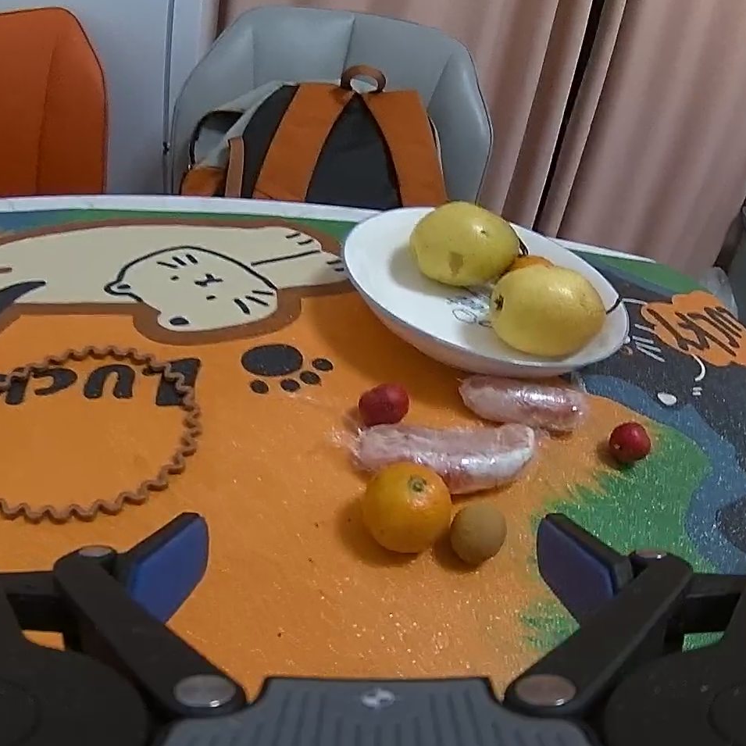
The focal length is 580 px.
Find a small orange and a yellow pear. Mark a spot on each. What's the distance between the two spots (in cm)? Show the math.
Small orange: pixel (409, 512), depth ≈ 24.2 cm
Yellow pear: pixel (547, 311), depth ≈ 35.0 cm
Gap in the image plane ≈ 13.6 cm
Depth gap = 35.0 - 24.2 = 10.8 cm
Straight-line distance = √(gap in the image plane² + depth gap²) = √(13.6² + 10.8²) = 17.4 cm
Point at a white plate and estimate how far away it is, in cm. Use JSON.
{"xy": [422, 300], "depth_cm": 41.6}
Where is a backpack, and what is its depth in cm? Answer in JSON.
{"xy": [344, 145], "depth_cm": 73.4}
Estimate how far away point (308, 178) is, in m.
0.708
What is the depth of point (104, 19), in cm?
82.1
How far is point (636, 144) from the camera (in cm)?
156.4
